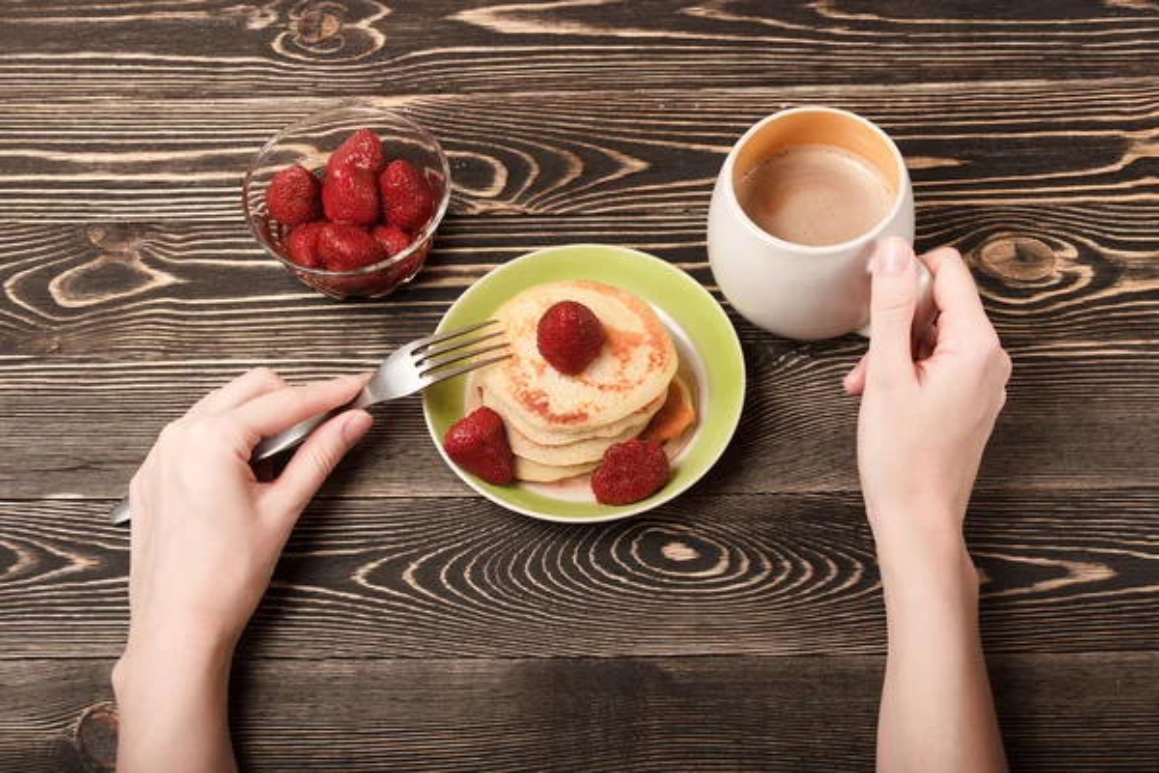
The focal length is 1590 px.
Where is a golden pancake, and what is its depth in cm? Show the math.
Pixel: (590, 389)
Opposite edges: (483, 393), (671, 339)
Apparent size = √((671 − 483)² + (393 − 339)²) = 196 px
Physical size ≈ 9.2 cm
Distance from the camera = focal length × physical size / apparent size = 1590 × 9.2 / 196 = 74.6 cm
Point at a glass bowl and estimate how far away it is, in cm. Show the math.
Pixel: (313, 159)
Opposite edges: (259, 151), (433, 232)
Apparent size = √((433 − 259)² + (232 − 151)²) = 192 px
Physical size ≈ 9.8 cm
Distance from the camera = focal length × physical size / apparent size = 1590 × 9.8 / 192 = 81.2 cm
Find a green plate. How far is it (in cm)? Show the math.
Pixel: (686, 333)
Opposite edges: (424, 395), (740, 356)
Apparent size = √((740 − 424)² + (395 − 356)²) = 318 px
Physical size ≈ 15.7 cm
Distance from the camera = focal length × physical size / apparent size = 1590 × 15.7 / 318 = 78.5 cm
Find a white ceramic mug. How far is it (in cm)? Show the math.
Pixel: (798, 267)
Opposite edges: (802, 339), (814, 107)
Apparent size = √((814 − 802)² + (339 − 107)²) = 232 px
Physical size ≈ 10.4 cm
Distance from the camera = focal length × physical size / apparent size = 1590 × 10.4 / 232 = 71.3 cm
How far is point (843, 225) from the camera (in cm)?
74.1
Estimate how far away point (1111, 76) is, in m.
0.843
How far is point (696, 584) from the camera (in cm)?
76.9
